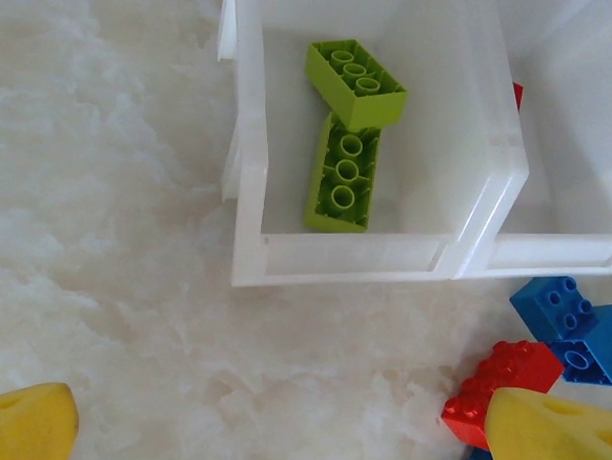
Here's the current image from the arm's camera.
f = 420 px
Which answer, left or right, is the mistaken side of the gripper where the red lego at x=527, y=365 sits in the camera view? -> left
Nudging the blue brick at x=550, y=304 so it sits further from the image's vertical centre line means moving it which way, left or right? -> right
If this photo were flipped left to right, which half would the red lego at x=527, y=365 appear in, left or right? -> left
